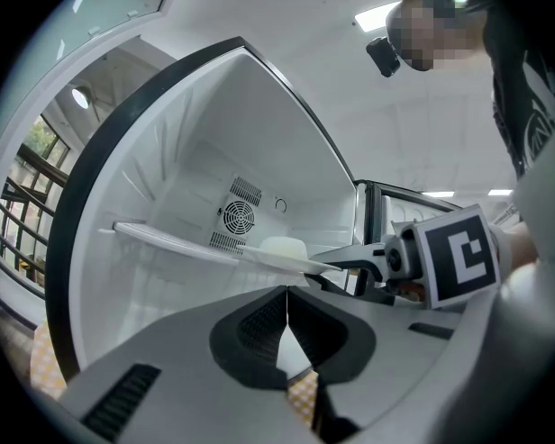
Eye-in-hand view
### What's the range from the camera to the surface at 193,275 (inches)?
It's about 9.9 inches away.

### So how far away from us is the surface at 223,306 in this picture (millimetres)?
I'd estimate 74 millimetres.

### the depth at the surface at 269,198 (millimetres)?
About 393 millimetres from the camera.

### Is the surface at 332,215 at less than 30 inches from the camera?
Yep

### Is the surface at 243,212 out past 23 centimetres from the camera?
Yep

